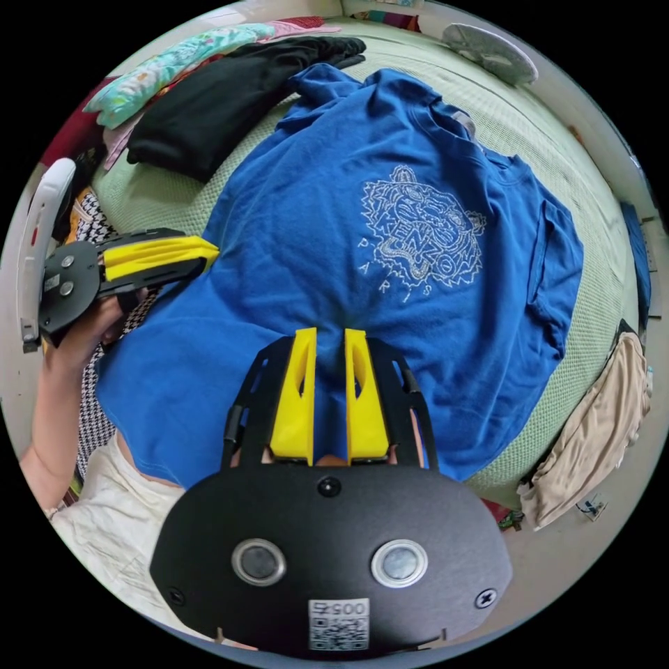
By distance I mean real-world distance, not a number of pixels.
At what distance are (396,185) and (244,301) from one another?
0.185 metres

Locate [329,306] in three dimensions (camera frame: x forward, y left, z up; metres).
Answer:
(0.160, 0.006, 0.025)

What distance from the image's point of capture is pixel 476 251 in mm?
152

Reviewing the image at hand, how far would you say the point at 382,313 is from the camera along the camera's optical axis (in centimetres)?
15.5

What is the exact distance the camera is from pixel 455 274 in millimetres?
153

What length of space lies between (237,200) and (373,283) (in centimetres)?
16.3

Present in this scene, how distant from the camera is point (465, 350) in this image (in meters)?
0.153

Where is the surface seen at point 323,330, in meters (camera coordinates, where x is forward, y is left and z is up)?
(0.163, 0.011, 0.006)

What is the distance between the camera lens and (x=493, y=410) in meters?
0.158

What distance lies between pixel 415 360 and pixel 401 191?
16.0 centimetres

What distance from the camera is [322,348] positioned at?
16.0 centimetres

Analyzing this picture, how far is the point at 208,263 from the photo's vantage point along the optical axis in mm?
169

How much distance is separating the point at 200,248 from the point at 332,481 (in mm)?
221

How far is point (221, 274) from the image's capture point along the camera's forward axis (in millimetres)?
168

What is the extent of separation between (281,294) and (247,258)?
0.160ft

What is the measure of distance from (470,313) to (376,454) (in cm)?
15.5

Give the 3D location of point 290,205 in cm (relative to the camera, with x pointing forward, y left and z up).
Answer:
(15.2, 4.2, 12.0)

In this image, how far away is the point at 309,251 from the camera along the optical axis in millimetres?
156
